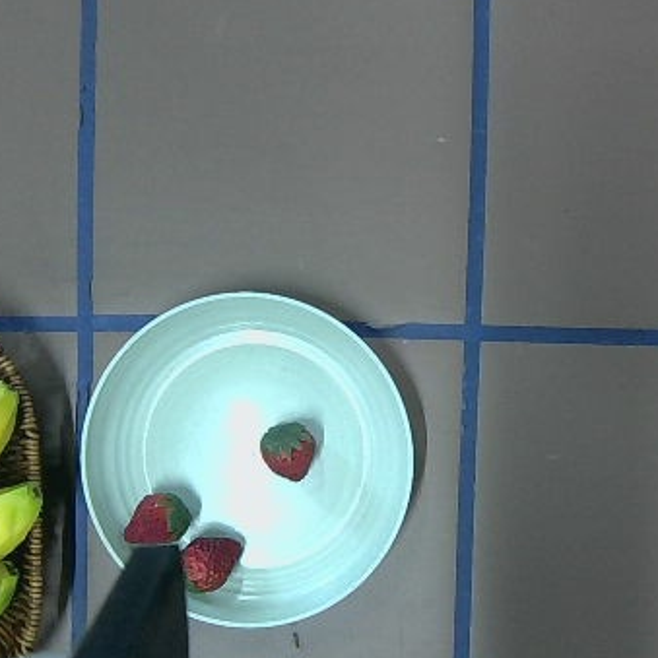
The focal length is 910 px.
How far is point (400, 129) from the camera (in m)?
0.539
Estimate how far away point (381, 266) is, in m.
0.543
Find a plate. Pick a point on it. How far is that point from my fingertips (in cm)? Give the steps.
Where the fingertips would meet: at (455, 564), depth ≈ 15.9 cm
Plate: at (239, 358), depth ≈ 54.3 cm
Ahead = object depth − fingertip depth = 54.3 − 15.9 = 38.4 cm
Right of the fingertips ≈ -10.2 cm
Down from the fingertips ≈ -3.0 cm
Distance = √(ahead² + right² + down²) = √(38.4² + (-10.2)² + (-3.0)²) = 39.8 cm
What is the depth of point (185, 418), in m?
0.547
